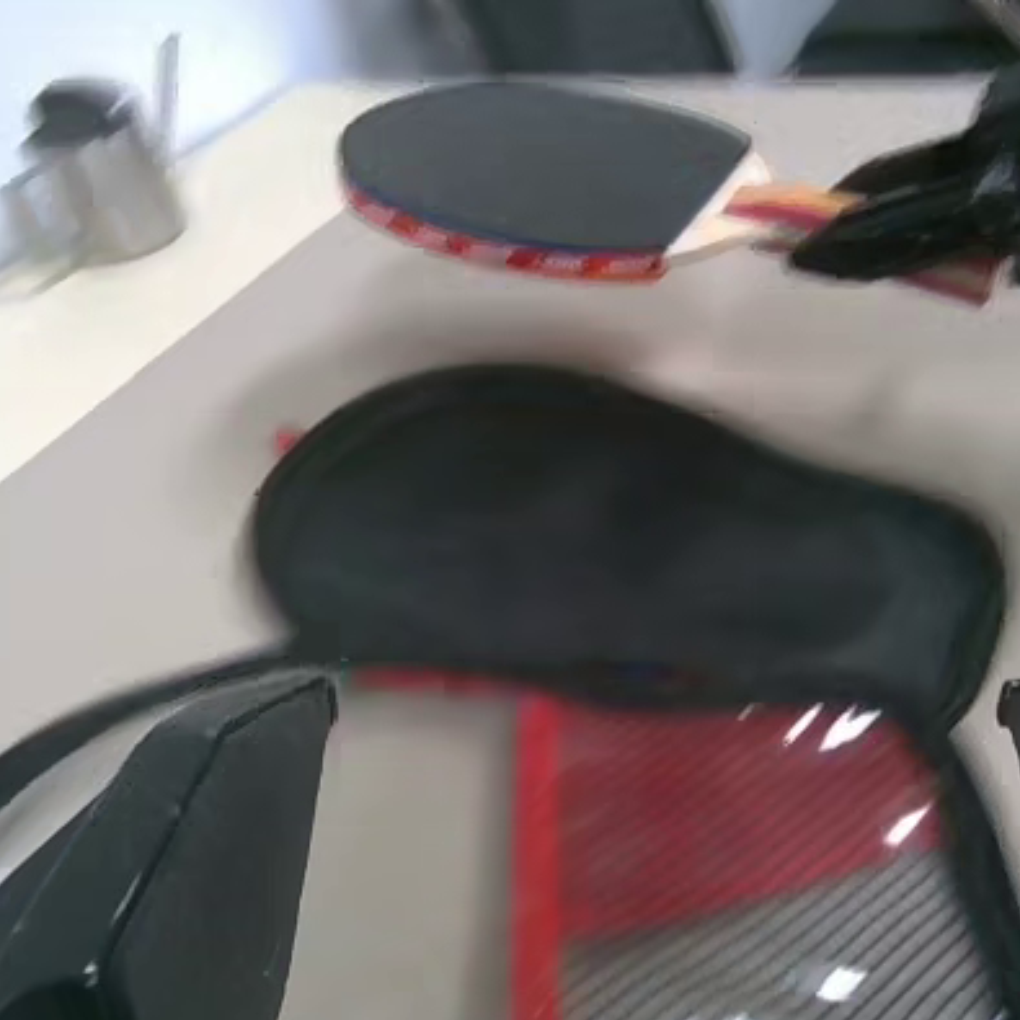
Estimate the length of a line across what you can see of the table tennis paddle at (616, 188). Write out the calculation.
Physical span: about 18.4 cm
Edges: (340, 155), (835, 215)
Span in pixels = sqrt((835 - 340)^2 + (215 - 155)^2) = 499 px
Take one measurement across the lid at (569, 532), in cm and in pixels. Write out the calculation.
Physical span: about 26.9 cm
Edges: (262, 491), (1003, 592)
Span in pixels = sqrt((1003 - 262)^2 + (592 - 491)^2) = 748 px
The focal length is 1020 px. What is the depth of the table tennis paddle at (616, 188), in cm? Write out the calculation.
Distance = focal length * physical span / span in pixels = 1020 * 18.4 / 499 = 37.6 cm
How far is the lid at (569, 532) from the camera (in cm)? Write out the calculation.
Distance = focal length * physical span / span in pixels = 1020 * 26.9 / 748 = 36.7 cm
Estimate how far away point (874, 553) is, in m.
0.338
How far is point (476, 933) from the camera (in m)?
0.260
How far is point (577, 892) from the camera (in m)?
0.253
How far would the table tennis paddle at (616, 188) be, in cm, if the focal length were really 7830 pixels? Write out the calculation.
Distance = focal length * physical span / span in pixels = 7830 * 18.4 / 499 = 288.7 cm
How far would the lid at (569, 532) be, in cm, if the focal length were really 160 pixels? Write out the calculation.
Distance = focal length * physical span / span in pixels = 160 * 26.9 / 748 = 5.8 cm
